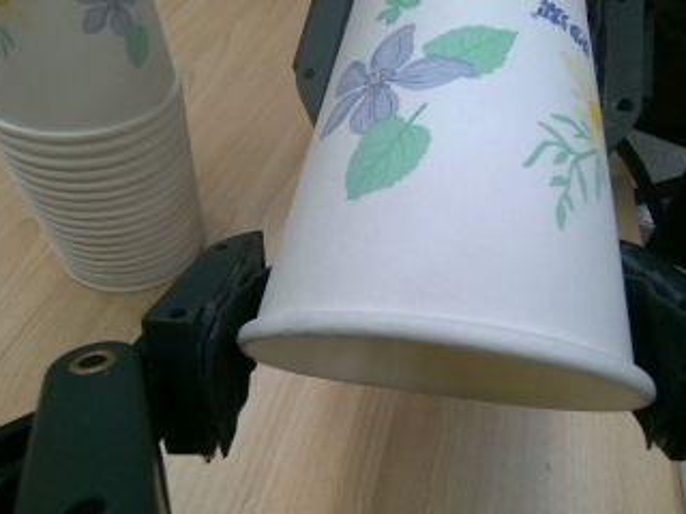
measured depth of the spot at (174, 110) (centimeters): 19.2
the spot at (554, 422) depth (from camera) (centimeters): 21.8
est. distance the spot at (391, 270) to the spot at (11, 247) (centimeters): 25.4
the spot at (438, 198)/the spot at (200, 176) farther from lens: spot at (200, 176)
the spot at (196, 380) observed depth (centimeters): 7.4
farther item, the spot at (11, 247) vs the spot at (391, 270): spot at (11, 247)
